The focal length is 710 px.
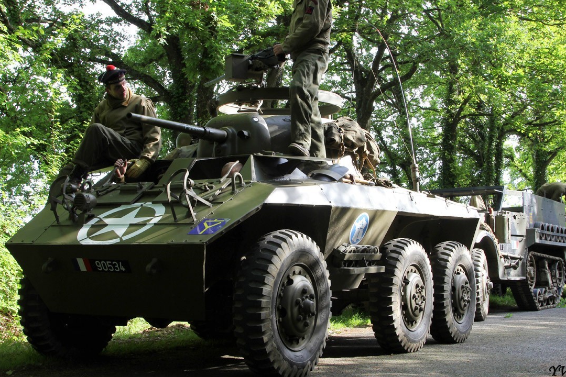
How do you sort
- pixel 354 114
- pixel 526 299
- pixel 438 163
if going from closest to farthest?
pixel 526 299, pixel 354 114, pixel 438 163

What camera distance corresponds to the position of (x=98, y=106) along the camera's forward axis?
731 cm

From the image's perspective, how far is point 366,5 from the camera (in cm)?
1671

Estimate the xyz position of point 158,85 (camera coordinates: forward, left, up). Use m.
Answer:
(20.05, 3.51, 2.90)

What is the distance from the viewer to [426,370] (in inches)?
227

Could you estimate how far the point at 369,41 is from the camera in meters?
18.8

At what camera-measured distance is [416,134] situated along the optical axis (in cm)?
3035

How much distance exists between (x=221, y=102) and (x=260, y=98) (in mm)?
551

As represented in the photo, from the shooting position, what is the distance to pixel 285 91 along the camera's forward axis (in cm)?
751

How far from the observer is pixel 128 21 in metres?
19.1

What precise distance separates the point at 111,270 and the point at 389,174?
86.3 ft

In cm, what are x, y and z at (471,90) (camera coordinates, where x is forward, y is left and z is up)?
(1943, -523, 270)

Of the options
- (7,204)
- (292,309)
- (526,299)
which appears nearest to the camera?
(292,309)

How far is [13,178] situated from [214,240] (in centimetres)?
1079

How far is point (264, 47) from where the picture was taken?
15146 millimetres

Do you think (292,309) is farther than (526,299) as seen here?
No

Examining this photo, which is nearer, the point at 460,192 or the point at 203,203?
the point at 203,203

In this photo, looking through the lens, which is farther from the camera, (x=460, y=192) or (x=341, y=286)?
(x=460, y=192)

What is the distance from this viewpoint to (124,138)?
661 cm

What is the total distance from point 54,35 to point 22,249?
478 inches

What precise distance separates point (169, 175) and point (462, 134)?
26.2 meters

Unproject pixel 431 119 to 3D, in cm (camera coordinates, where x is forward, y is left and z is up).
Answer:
(2972, -627, 291)

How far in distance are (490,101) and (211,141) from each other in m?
13.5
